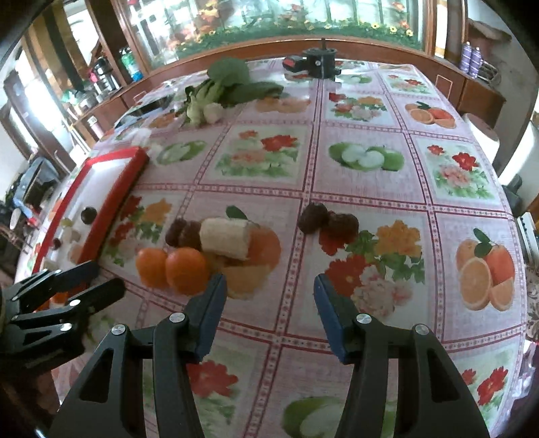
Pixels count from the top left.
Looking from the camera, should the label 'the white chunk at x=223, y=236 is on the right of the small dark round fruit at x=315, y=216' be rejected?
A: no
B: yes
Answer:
B
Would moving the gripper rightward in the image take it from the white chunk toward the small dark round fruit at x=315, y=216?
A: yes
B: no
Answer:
A
